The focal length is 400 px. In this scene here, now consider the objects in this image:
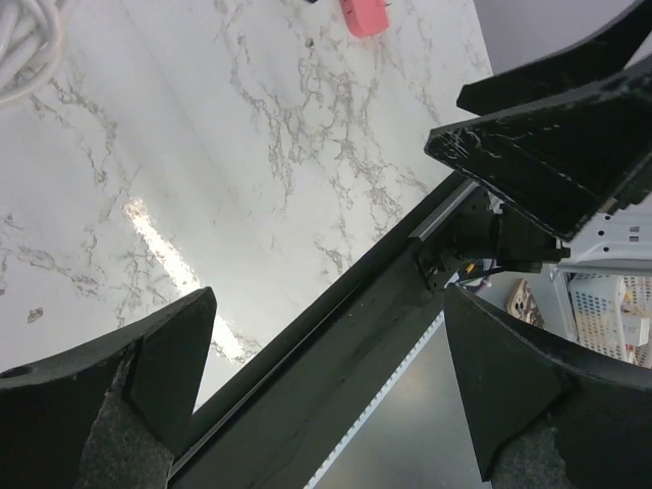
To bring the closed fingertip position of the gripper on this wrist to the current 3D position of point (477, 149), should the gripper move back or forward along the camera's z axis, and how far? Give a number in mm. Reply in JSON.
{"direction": "forward", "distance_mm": 38}

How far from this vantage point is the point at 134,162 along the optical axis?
0.989 feet

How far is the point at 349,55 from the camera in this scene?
44.3 centimetres

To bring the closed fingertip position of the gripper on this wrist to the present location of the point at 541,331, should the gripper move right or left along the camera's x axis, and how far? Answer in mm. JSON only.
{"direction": "right", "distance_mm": 53}

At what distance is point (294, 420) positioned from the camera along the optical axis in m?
0.398

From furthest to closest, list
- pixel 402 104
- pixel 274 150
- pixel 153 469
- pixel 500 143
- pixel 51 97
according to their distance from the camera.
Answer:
pixel 402 104
pixel 274 150
pixel 51 97
pixel 500 143
pixel 153 469

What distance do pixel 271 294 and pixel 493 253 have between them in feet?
0.992

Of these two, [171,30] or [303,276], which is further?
[303,276]

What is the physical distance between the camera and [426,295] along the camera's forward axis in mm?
534

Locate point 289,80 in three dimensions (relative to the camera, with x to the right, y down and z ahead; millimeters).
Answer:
(-41, -162, 391)

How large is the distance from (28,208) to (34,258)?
33 millimetres

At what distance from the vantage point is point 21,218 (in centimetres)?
25.7

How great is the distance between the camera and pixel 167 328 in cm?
10.6

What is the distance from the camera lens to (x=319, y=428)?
41.8 centimetres

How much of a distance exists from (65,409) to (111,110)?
0.283 metres

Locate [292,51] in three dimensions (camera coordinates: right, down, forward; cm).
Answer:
(-3.9, -19.3, 39.3)

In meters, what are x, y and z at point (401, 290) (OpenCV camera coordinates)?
(0.088, 0.056, 0.503)

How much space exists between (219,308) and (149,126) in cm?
15.8

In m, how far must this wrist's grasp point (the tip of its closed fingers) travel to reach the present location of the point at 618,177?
0.126

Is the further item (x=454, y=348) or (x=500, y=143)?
(x=500, y=143)

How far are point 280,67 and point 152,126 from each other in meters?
0.142

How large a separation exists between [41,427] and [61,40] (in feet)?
0.882

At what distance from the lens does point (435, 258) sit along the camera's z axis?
53.7 cm

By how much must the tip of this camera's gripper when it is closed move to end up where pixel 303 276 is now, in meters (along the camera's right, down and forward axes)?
(-0.028, 0.012, 0.257)

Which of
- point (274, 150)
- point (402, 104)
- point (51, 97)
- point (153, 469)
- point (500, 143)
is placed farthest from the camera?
point (402, 104)

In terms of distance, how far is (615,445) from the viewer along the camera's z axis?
60mm

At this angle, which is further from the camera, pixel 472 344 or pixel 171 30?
pixel 171 30
